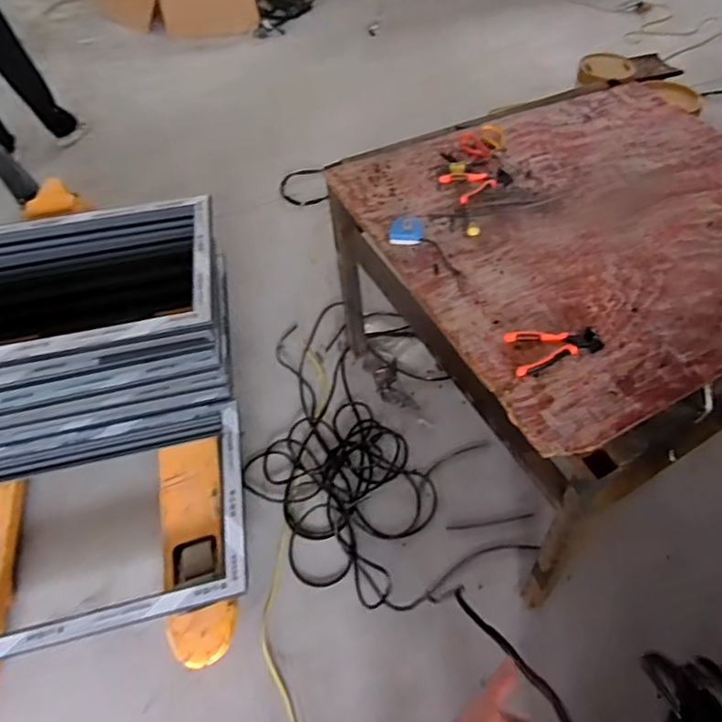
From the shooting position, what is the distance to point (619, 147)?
136.3 centimetres

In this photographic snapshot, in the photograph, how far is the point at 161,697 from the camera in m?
1.473

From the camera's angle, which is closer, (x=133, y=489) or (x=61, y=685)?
(x=61, y=685)

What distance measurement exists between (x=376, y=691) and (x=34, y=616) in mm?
870

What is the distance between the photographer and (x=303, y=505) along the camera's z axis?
165.4 cm

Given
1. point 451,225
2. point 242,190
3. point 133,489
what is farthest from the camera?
point 242,190

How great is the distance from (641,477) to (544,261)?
1.520 feet

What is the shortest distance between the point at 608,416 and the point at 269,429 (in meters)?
1.261

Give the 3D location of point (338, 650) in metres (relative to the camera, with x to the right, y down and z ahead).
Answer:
(-0.039, 0.664, 1.401)

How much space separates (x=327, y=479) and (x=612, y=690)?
0.891 meters

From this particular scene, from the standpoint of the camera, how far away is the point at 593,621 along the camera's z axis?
4.641ft

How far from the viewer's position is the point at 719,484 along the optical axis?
155.3cm

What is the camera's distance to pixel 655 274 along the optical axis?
1.084 meters

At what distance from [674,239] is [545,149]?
41.7 centimetres

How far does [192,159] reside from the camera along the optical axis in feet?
8.271

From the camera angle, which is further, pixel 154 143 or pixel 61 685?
pixel 154 143

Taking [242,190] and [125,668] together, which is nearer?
[125,668]

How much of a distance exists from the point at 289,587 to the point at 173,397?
1.996ft

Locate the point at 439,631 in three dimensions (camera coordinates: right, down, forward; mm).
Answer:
(185, 591, 1299)

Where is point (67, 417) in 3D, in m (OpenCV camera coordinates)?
(-0.786, 0.139, 1.696)

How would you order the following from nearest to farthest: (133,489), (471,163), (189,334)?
(471,163), (189,334), (133,489)

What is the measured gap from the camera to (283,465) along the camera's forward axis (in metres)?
1.747

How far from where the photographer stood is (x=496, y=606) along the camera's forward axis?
57.20 inches
